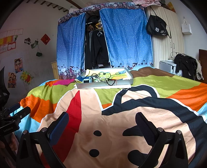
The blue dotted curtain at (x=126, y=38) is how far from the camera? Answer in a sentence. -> The distance from the camera to the blue dotted curtain at (x=126, y=38) is 91.5 cm.
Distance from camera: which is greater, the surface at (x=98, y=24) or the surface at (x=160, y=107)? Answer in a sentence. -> Of the surface at (x=98, y=24) and the surface at (x=160, y=107), the one farther from the camera is the surface at (x=98, y=24).
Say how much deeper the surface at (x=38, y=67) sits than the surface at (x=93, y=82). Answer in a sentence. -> The surface at (x=38, y=67) sits deeper in the scene than the surface at (x=93, y=82), by 126.7 cm.
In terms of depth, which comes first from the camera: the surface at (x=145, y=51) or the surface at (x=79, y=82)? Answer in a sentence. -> Checking the surface at (x=145, y=51) against the surface at (x=79, y=82), the one with less depth is the surface at (x=79, y=82).
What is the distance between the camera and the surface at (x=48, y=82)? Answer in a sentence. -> The camera depth at the surface at (x=48, y=82) is 77.6 cm.
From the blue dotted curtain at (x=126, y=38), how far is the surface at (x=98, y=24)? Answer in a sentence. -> The straight-line distance between the blue dotted curtain at (x=126, y=38) and the surface at (x=98, y=24) is 50.1 cm.
